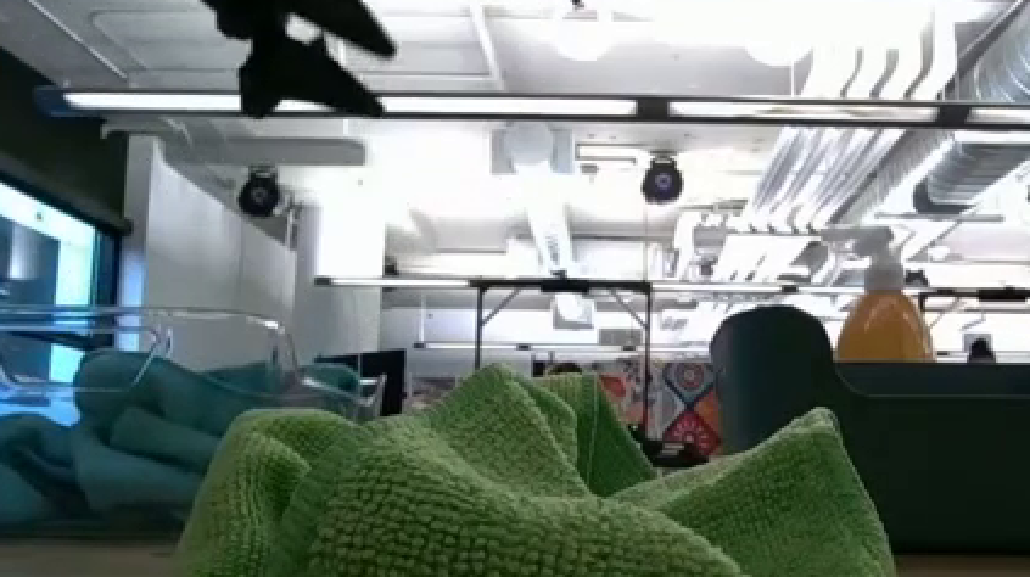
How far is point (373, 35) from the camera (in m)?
0.479
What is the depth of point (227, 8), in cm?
48.2
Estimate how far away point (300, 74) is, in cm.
52.4
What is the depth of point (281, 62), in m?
0.528
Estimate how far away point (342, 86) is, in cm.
52.8
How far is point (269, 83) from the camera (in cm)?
52.0
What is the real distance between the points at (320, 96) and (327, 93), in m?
0.005
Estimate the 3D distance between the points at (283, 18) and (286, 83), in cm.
4.0
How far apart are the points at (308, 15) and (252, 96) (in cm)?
10.3
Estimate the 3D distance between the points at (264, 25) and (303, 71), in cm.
3.4
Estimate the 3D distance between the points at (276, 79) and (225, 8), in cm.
4.8
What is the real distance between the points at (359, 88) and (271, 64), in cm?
5.8
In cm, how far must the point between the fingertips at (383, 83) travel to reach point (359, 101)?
2.8
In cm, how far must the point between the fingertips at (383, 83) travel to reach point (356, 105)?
2.9
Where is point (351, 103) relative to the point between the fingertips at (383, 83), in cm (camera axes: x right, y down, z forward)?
-2.6, 0.6, 1.6
